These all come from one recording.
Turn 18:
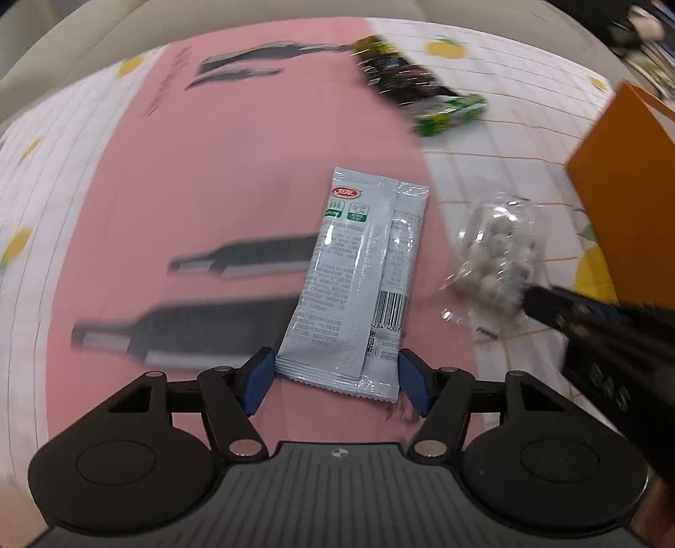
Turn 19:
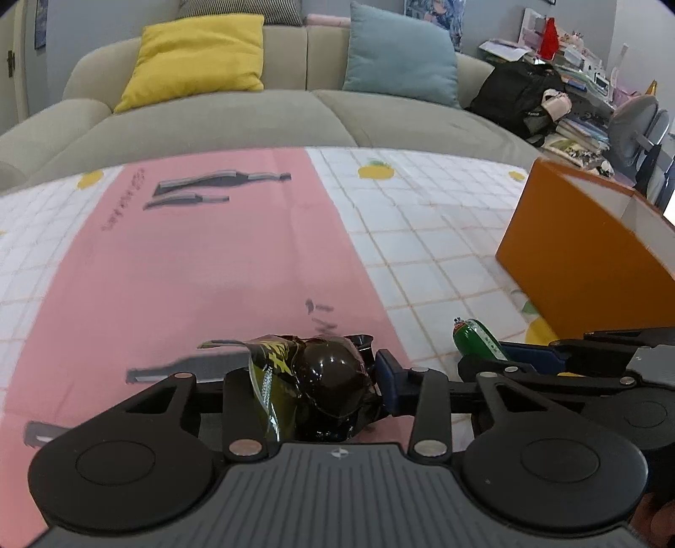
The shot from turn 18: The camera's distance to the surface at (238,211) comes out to 7.6 inches.
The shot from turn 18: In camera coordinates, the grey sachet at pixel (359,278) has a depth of 7.0 inches.
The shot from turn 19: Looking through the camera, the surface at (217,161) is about 15.9 inches away.
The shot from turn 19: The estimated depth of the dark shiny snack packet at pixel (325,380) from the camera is 4.2 inches.
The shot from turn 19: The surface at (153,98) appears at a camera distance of 25.8 inches.
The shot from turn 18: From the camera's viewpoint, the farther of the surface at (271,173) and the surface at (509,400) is the surface at (271,173).
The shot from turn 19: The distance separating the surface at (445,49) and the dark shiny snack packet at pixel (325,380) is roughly 51.9 inches.
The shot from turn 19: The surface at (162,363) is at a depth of 6.7 inches.
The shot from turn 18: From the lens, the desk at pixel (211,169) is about 8.2 inches away.
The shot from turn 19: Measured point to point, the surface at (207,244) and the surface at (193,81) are 28.5 inches apart.
